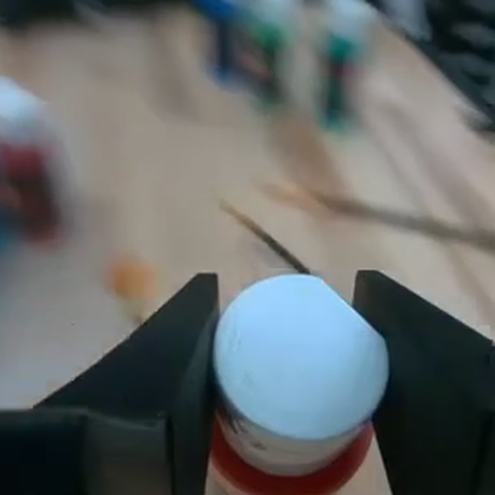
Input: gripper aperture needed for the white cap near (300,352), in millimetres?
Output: Looks like 27 millimetres.
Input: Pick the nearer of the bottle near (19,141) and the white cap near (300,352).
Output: The white cap is closer.
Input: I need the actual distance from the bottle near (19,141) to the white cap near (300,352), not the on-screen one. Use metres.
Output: Approximately 0.261 metres.
